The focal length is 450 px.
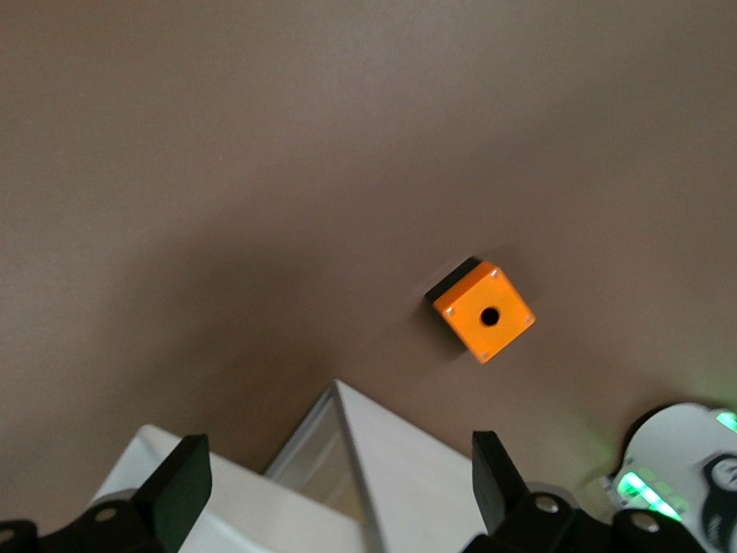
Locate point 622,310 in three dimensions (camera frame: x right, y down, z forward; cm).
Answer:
(31.8, 4.1, 56.1)

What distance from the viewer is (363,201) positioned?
46.9 centimetres

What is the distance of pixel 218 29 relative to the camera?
407 mm

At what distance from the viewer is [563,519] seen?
0.323 feet

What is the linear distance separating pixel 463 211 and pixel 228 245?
253 mm

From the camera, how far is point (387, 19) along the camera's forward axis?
0.430 meters

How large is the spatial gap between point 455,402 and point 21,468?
0.488 m

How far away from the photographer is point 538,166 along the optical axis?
1.619 feet

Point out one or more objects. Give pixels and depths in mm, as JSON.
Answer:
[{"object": "orange cube", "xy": [485, 312], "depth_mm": 469}]

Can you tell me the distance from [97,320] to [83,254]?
7.0cm

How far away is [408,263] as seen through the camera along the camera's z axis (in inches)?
19.47

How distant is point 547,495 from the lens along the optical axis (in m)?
0.105

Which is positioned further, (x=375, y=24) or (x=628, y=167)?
(x=628, y=167)

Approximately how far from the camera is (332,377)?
20.15 inches

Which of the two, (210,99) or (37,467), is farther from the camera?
(37,467)

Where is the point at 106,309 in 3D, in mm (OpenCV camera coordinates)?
(-269, 32, 450)

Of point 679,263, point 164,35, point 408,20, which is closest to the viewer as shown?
point 164,35

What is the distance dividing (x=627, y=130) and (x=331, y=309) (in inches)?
15.37
